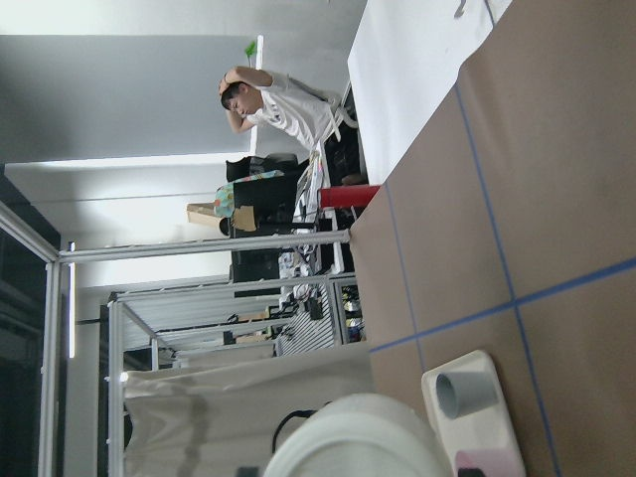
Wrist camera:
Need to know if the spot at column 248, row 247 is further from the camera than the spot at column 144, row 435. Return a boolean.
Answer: False
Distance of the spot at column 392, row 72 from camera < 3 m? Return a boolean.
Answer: True
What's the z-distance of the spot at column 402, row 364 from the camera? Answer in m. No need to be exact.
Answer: I'd say 1.18 m.
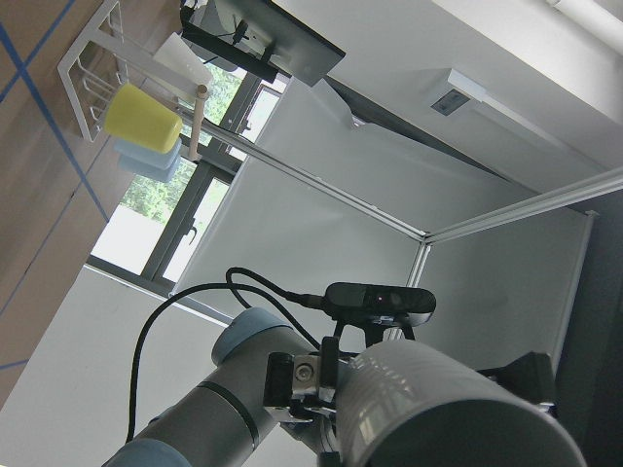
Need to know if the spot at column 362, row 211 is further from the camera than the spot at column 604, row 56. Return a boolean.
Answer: False
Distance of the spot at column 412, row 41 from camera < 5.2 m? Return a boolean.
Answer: True
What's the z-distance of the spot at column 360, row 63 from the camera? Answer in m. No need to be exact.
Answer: I'd say 2.78 m.
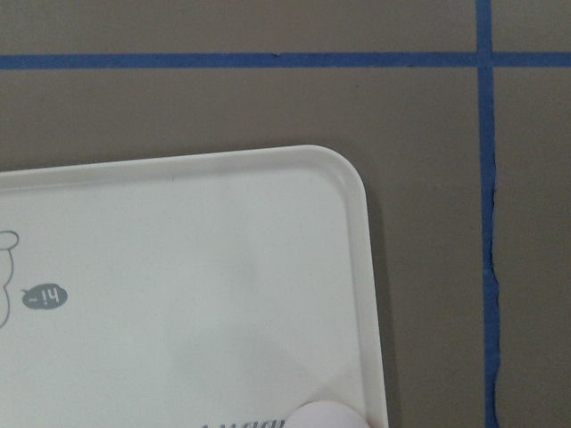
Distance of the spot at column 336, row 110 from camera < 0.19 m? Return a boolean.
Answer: False
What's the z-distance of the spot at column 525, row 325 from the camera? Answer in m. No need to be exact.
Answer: I'd say 0.25 m.
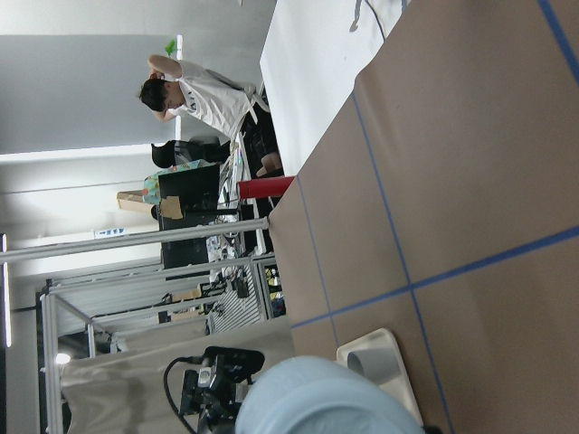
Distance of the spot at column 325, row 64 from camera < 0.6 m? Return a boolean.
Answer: False
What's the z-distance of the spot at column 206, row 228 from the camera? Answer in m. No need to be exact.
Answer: I'd say 1.47 m.
